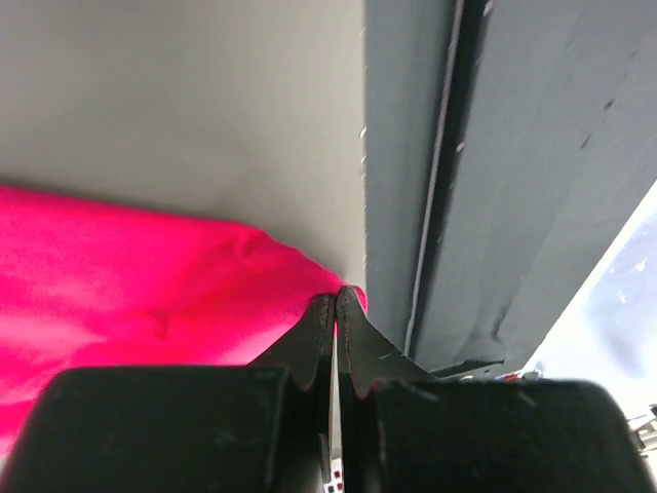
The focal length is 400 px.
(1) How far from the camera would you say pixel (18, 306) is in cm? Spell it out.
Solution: Fourteen centimetres.
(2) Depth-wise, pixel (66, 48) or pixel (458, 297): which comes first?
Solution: Pixel (66, 48).
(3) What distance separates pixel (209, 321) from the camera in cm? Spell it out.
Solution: Sixteen centimetres.
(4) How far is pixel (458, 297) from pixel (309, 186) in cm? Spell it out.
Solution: Fourteen centimetres.
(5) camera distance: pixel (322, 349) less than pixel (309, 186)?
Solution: Yes.
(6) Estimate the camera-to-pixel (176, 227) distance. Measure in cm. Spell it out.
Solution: Fifteen centimetres.
